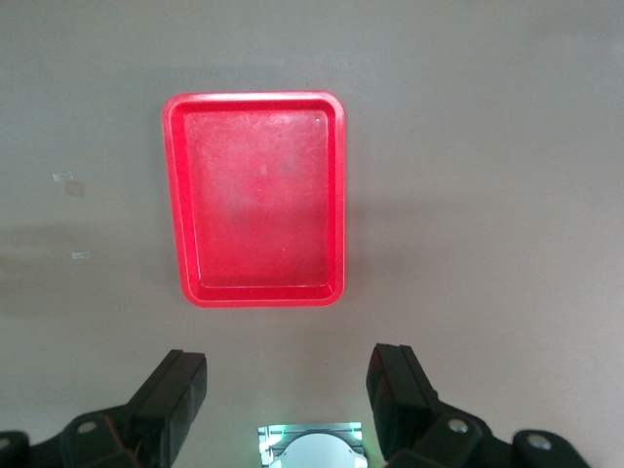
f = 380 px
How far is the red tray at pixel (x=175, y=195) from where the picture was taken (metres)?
About 0.573 m.
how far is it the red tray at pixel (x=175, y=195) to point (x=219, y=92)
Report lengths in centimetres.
About 16.9 cm.
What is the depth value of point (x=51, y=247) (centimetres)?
About 62.6 cm.
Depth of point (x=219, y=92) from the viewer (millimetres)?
About 558 mm.
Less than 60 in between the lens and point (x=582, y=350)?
Yes.
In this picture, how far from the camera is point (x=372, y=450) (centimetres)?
About 72.8 cm.
